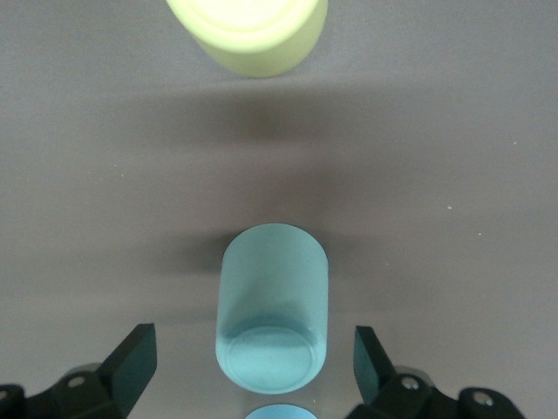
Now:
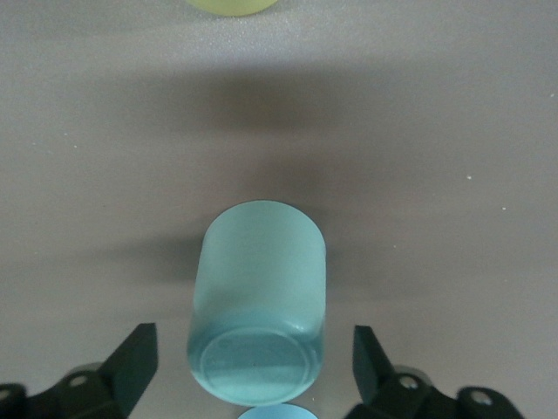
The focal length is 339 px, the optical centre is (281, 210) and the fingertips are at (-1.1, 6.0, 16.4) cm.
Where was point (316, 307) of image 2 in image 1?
[320, 312]
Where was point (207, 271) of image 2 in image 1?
[229, 283]
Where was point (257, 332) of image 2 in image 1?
[273, 331]
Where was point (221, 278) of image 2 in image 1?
[242, 289]
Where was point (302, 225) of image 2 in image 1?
[308, 245]
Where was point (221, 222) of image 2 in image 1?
[240, 241]
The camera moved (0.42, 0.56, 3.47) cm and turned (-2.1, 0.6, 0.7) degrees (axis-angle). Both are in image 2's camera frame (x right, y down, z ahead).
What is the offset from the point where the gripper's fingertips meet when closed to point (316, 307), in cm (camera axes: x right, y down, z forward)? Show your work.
Match in image 1: (320, 312)
Lens distortion: small
Without the rotation = (320, 312) rotated by (2.1, -0.6, -0.7) degrees = (317, 298)
Disparity in y = 298 - 307 = -9 px, too small to triangulate
Depth: about 14.5 cm
Right of the camera = (x - centre x) * depth / focal length = (316 - 281) * 14.5 / 339 = 1.5 cm
Down from the camera = (y - centre y) * depth / focal length = (307 - 210) * 14.5 / 339 = 4.1 cm
Offset = (right, down, depth) - fingertips = (1.5, 4.1, 14.5) - (-1.1, 6.0, 16.4) = (2.6, -1.9, -1.9) cm
Between the fingers? no
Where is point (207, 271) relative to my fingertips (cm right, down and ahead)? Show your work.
Match in image 1: (229, 283)
Lens distortion: small
Without the rotation = (229, 283) rotated by (2.1, -0.6, -0.7) degrees = (227, 271)
Disparity in x = 227 - 207 = 20 px
Pixels from centre = 227 - 281 = -54 px
Depth = (focal length * move right - pixels from centre * move ahead) / disparity = (339 * 0.42 - (-54) * 3.47) / 20 = (142.38 - (-187.38)) / 20 = 329.76 / 20 = 16.5 cm
Right of the camera = (x - centre x) * depth / focal length = (207 - 281) * 16.5 / 339 = -3.6 cm
Down from the camera = (y - centre y) * depth / focal length = (271 - 210) * 16.5 / 339 = 3.0 cm
Offset = (right, down, depth) - fingertips = (-3.6, 3.0, 16.5) - (-1.1, 6.0, 16.4) = (-2.5, -3.0, 0.1) cm
Between the fingers? no
